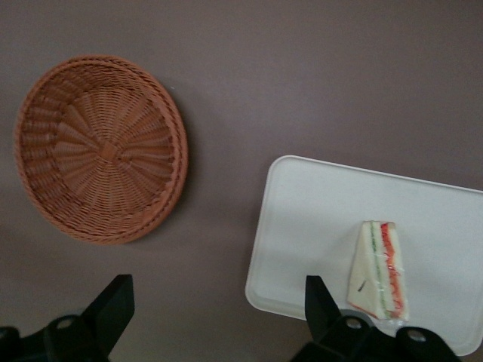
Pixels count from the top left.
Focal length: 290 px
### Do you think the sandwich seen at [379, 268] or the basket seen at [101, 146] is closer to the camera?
sandwich

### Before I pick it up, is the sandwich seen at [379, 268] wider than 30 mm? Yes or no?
Yes

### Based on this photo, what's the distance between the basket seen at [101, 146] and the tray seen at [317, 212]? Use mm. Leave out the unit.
376

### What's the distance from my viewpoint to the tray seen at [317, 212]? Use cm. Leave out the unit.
47.1

